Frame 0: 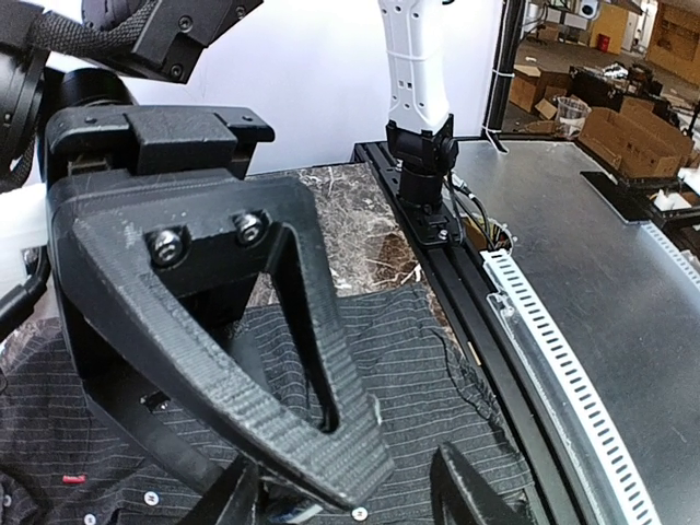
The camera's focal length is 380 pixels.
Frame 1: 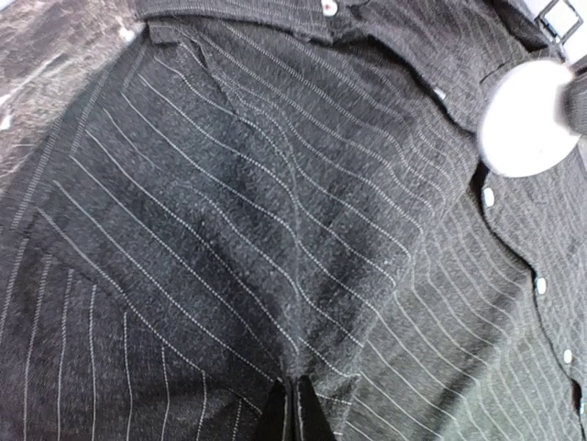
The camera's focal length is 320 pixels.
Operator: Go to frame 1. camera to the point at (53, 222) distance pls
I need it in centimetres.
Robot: 10.3 centimetres
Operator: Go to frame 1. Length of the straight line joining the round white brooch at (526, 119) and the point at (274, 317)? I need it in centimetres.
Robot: 10.8 centimetres
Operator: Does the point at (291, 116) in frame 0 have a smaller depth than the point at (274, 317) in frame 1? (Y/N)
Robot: N
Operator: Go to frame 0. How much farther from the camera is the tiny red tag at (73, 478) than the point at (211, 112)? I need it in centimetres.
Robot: 15.3 centimetres
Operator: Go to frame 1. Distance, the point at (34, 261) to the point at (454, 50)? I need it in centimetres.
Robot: 28.2 centimetres
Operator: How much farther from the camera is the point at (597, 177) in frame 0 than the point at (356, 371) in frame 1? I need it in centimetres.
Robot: 50.6 centimetres
